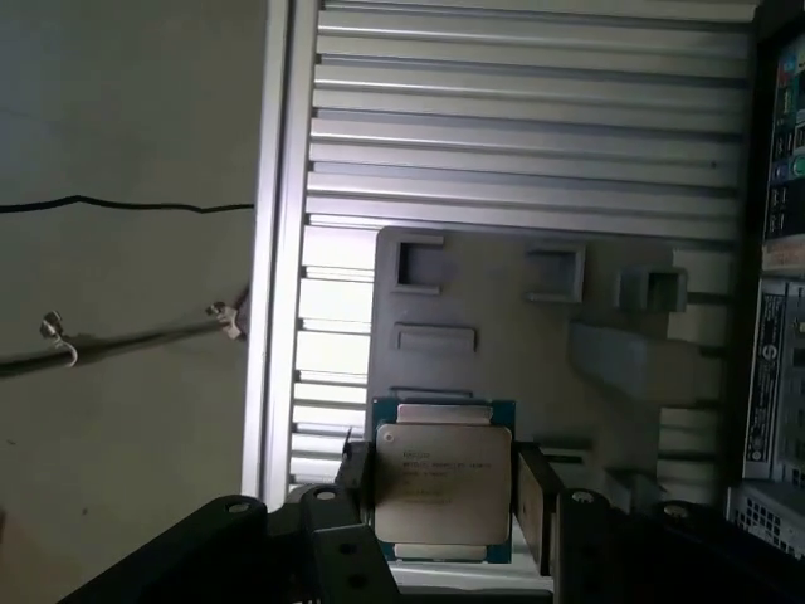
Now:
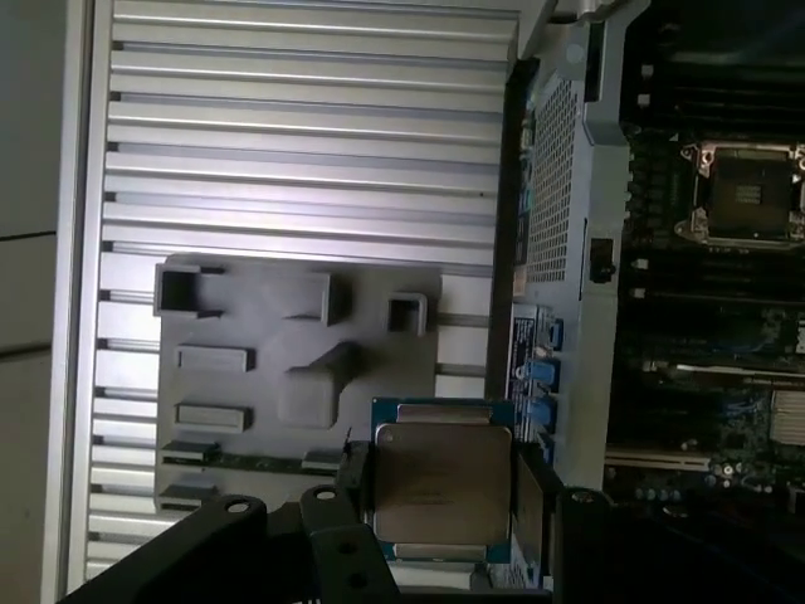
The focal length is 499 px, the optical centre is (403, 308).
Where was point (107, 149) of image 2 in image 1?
[312, 115]
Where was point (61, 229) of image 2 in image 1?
[260, 201]
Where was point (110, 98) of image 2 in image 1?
[316, 62]
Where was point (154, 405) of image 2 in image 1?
[362, 391]
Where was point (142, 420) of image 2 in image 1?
[349, 407]
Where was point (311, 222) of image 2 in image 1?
[535, 193]
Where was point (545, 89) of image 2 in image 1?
out of view
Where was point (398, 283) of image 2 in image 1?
[632, 258]
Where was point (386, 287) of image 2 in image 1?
[619, 262]
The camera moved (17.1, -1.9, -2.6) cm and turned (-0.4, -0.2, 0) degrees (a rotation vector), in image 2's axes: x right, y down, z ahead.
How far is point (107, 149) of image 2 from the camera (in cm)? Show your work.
Same point in image 1: (312, 115)
Lens distortion: small
Without the rotation = (312, 115) rotated by (0.4, 0.2, 0) degrees = (314, 111)
Shift in x = 314 − 107 = 207 px
Pixels from centre = 314 − 403 = -89 px
Depth = (focal length × move right − pixels from centre × move ahead) / shift = (499 × 17.1 − (-89) × (-2.6)) / 207 = (8532.9 − 231.4) / 207 = 8301.5 / 207 = 40.1 cm
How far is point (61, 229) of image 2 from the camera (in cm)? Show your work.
Same point in image 1: (260, 201)
Lens distortion: small
Without the rotation = (260, 201) rotated by (0.4, 0.2, 0) degrees = (262, 197)
Shift in x = 262 − 61 = 201 px
Pixels from centre = 262 − 403 = -141 px
Depth = (focal length × move right − pixels from centre × move ahead) / shift = (499 × 17.1 − (-141) × (-2.6)) / 201 = (8532.9 − 366.6) / 201 = 8166.3 / 201 = 40.6 cm
